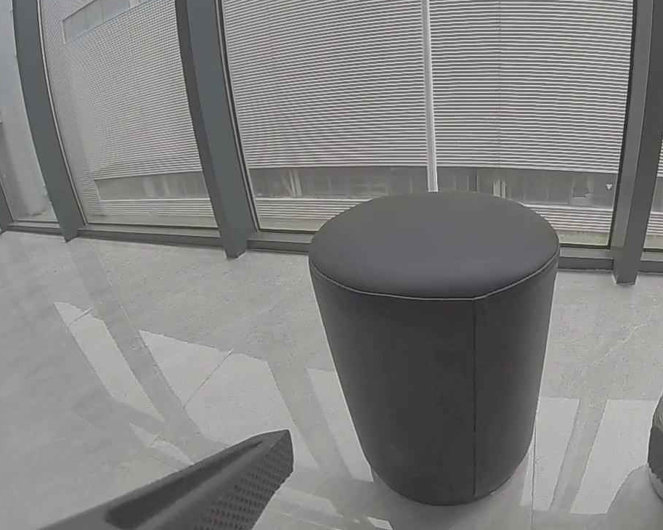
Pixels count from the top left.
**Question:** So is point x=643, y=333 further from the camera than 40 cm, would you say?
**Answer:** yes

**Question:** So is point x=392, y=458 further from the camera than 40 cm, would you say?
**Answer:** yes

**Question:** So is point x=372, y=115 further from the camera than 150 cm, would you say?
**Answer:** no

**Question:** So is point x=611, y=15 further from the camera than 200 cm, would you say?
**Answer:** no

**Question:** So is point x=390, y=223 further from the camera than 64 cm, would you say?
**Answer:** no

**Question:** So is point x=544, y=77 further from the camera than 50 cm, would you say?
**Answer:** yes

